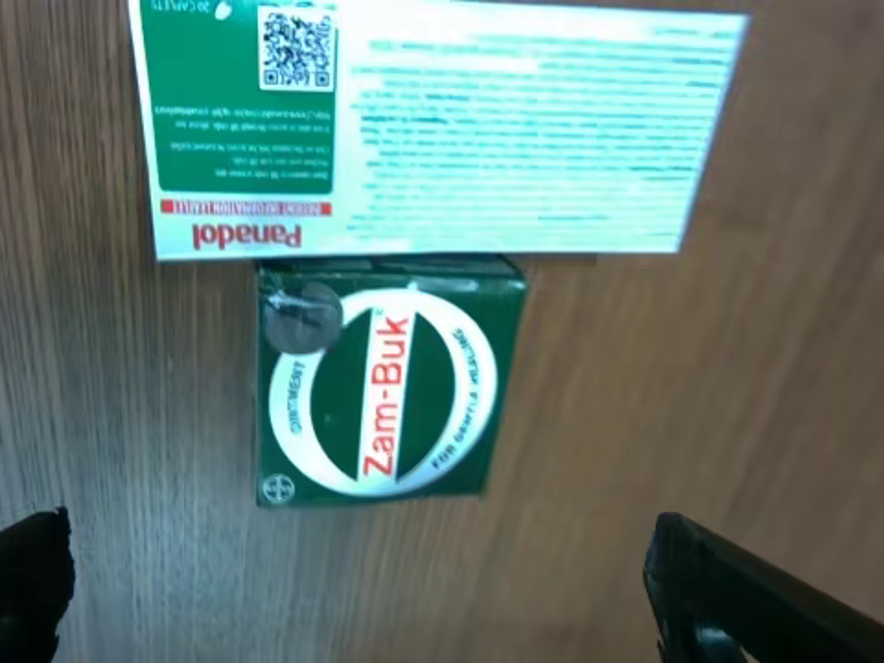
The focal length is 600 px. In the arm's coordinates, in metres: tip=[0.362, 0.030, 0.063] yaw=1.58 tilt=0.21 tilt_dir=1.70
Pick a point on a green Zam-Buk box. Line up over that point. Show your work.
Green Zam-Buk box: pixel (387, 330)
Where the gripper would land: (311, 386)
Offset right in the image ≈ 0.018 m
Offset up in the image ≈ 0.013 m
Image right, in the arm's axes = (cos(yaw), sin(yaw)) = (cos(1.58), sin(1.58)) = (-0.009, 1.000)
Image up, in the arm's axes = (-sin(yaw), cos(yaw)) = (-1.000, -0.009)
Move = offset right × image right + offset up × image up = 0.018 × (-0.009, 1.000) + 0.013 × (-1.000, -0.009) = (-0.013, 0.018) m
Goal = tip + move = (0.362, 0.030) + (-0.013, 0.018) = (0.349, 0.048) m
Length of the move = √((-0.013)² + 0.018²) = 0.022 m
Lined up already (within 0.02 m)? 0.022 ≥ 0.02, so no
